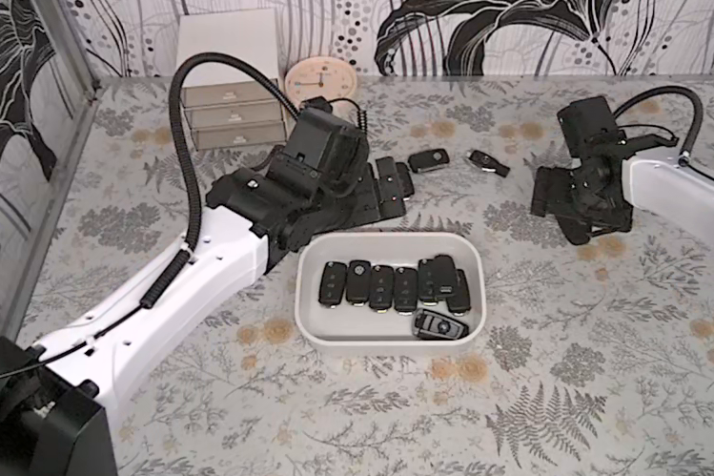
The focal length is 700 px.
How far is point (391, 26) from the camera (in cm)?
120.0
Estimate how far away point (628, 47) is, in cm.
122.5
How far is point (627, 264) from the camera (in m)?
1.00
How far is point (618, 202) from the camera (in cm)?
74.6
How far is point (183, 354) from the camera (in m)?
0.92
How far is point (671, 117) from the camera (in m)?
1.18
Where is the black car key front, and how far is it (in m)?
(380, 279), 0.968 m
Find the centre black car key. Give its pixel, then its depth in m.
(405, 283), 0.960 m
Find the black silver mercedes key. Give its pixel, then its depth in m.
(482, 159), 1.107 m
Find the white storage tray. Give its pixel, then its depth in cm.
(349, 323), 94.3 cm
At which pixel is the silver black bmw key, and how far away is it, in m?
(428, 323), 0.927 m
